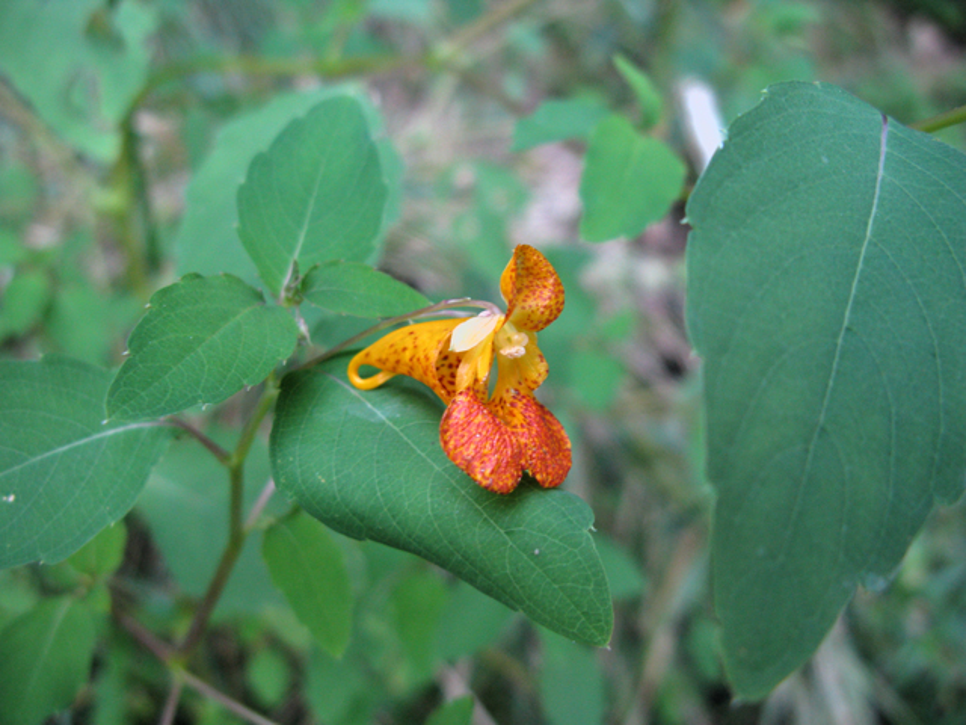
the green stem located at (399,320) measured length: 22 mm
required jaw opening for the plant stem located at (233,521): 2 mm
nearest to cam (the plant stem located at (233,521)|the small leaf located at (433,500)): the small leaf
